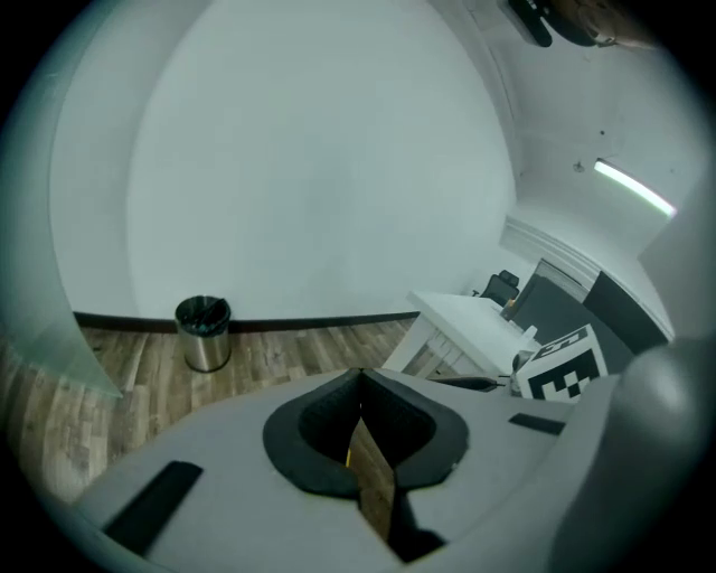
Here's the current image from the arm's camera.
### Camera-wise, the spot at pixel (x=293, y=351) or the spot at pixel (x=443, y=340), which is closer? Answer in a sentence.
It looks like the spot at pixel (x=443, y=340) is nearer.

### Work out how far the spot at pixel (x=309, y=284) is from the camera's viewpoint. No need to be exact. Tell me briefly.
40 in.

### What's the as-the-crow-flies distance from the spot at pixel (x=397, y=416) to the spot at pixel (x=267, y=372)? No need to be exact. Tell me briefly.
Straight line: 38 in.

### Work out how far the spot at pixel (x=397, y=416) is from the camera's viewpoint. No need to be exact. Tell me briefly.
About 3 in from the camera.

### i need the depth for the spot at pixel (x=279, y=175)
No need to be exact. Tell me briefly.
Maybe 25 in.

### Say whether the spot at pixel (x=267, y=372) is located less than 60 in from the camera that shot this. True or false?
true

